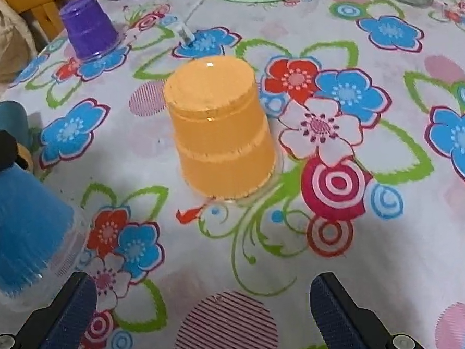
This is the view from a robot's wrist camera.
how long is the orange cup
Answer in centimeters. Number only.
9.2
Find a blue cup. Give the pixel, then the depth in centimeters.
(7, 230), 13.0 centimetres
